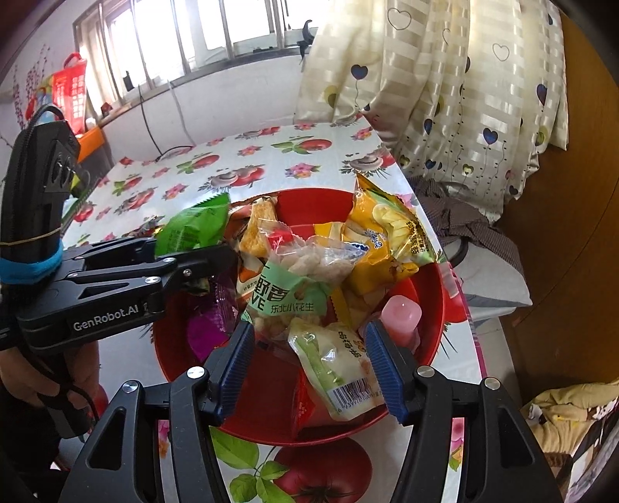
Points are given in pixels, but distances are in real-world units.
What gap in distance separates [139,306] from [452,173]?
0.807 meters

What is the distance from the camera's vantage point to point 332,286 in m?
0.160

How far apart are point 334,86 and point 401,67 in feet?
0.634

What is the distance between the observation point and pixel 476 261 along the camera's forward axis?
0.493m

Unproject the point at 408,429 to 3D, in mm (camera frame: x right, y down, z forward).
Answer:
(71, 118, 128)

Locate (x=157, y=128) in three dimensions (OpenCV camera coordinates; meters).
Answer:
(-0.485, -0.432, 0.557)

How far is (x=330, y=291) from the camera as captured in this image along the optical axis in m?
0.163

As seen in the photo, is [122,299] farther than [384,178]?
No

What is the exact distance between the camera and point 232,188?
1.172 feet

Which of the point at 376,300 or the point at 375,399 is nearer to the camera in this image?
the point at 375,399

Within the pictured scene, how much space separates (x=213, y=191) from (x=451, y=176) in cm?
68.5

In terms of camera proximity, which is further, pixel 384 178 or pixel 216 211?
pixel 384 178

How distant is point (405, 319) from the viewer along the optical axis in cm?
13.5

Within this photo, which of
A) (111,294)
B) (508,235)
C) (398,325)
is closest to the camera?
(111,294)

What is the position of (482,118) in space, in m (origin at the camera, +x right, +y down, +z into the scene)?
(0.483, -0.402, 0.438)

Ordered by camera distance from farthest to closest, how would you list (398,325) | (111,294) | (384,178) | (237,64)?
(237,64) → (384,178) → (398,325) → (111,294)

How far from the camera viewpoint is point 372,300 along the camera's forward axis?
0.541 ft

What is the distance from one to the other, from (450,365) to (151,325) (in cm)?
28.4

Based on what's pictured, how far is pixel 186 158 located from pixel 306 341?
0.577 m

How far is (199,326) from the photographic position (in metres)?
0.166

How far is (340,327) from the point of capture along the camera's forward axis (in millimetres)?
151

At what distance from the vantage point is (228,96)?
51.6 centimetres

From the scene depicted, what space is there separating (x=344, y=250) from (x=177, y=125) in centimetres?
71.9
